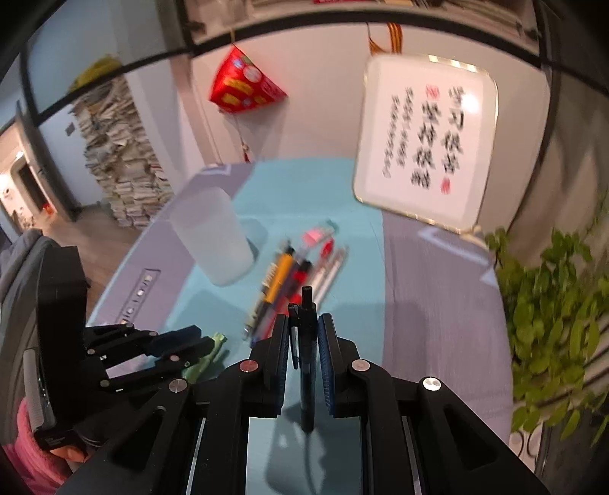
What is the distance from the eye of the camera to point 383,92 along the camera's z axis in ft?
0.824

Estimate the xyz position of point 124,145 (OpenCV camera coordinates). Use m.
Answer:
(-0.871, -0.558, 0.793)

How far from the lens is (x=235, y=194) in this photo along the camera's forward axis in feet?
1.344

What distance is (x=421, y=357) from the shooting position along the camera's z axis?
0.187m

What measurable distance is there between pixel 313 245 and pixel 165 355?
0.684 feet

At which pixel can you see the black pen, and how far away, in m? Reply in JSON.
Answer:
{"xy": [307, 366], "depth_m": 0.122}

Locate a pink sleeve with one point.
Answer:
(27, 438)

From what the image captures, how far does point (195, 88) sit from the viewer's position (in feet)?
1.735

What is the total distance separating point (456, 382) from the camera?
16.2cm

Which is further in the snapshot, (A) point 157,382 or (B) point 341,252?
(B) point 341,252

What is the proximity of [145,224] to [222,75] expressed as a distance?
1208 millimetres

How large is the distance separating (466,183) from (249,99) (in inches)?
19.84

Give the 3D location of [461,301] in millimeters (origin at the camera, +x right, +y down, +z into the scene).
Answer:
(175, 46, 214)

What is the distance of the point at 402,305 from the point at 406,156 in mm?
198

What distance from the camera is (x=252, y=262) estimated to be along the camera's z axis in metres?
0.289

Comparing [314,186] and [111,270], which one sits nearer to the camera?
[314,186]

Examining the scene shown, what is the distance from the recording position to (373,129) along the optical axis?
28.3cm

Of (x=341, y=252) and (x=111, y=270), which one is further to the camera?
(x=111, y=270)

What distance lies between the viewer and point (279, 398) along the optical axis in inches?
2.67
